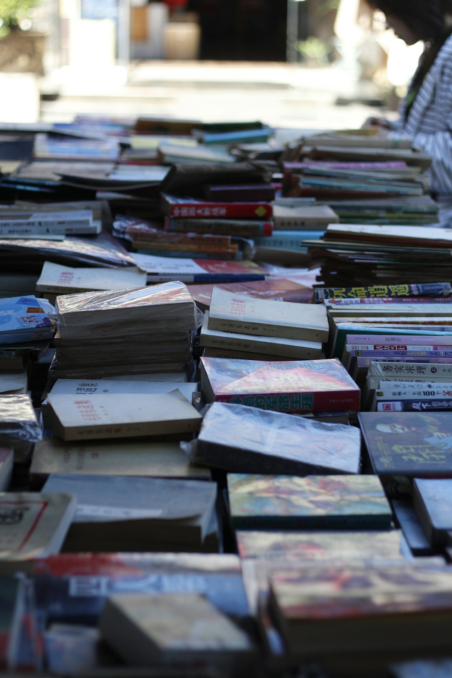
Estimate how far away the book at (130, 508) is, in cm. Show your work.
Edges: (42, 489), (216, 489)
Physical size ≈ 23.1 cm
Size in pixels = 216 - 42 = 174 px
Focal length ≈ 1780 px
Distance = focal length × physical size / size in pixels = 1780 × 23.1 / 174 = 236.3 cm
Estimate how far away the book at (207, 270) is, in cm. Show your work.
Edges: (137, 264), (266, 274)
Physical size ≈ 21.9 cm
Size in pixels = √((266 - 137)² + (274 - 264)²) = 129 px
Distance = focal length × physical size / size in pixels = 1780 × 21.9 / 129 = 302.2 cm
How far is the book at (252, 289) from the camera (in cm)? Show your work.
Edges: (193, 298), (312, 289)
Physical size ≈ 19.4 cm
Size in pixels = √((312 - 193)² + (298 - 289)²) = 119 px
Distance = focal length × physical size / size in pixels = 1780 × 19.4 / 119 = 290.2 cm
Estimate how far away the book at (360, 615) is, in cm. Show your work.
Edges: (273, 613), (451, 604)
Physical size ≈ 21.7 cm
Size in pixels = √((451 - 273)² + (613 - 604)²) = 178 px
Distance = focal length × physical size / size in pixels = 1780 × 21.7 / 178 = 217.0 cm
